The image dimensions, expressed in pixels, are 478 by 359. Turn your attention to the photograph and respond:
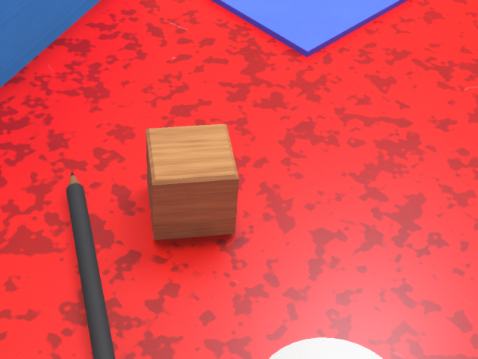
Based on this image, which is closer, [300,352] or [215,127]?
[300,352]

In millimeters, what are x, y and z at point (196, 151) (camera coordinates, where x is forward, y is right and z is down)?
(354, -18, -12)

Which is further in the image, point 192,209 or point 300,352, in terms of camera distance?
point 192,209

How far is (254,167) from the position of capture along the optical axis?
402 millimetres

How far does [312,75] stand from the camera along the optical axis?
1.504 feet

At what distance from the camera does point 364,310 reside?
1.122 feet

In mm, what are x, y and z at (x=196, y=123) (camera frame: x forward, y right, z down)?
(424, -22, -28)

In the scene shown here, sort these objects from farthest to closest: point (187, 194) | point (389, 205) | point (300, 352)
point (389, 205), point (187, 194), point (300, 352)

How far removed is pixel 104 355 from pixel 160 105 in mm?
160

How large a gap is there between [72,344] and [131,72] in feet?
0.580

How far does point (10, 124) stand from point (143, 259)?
11.2 cm

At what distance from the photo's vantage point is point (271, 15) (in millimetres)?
493

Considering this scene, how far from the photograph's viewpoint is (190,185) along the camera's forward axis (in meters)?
0.343

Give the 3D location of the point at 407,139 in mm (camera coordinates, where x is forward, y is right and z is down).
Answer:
(423, 85, -20)

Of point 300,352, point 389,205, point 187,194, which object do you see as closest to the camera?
point 300,352

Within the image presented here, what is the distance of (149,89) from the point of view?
0.442m

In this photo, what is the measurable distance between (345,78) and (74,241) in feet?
0.601

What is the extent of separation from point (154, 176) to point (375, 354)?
0.113m

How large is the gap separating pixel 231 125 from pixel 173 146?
7.3 centimetres

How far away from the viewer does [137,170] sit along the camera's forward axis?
395 millimetres

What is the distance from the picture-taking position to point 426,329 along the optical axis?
33.7 centimetres

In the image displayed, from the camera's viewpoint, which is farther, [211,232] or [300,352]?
[211,232]

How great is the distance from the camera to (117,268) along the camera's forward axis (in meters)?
0.351
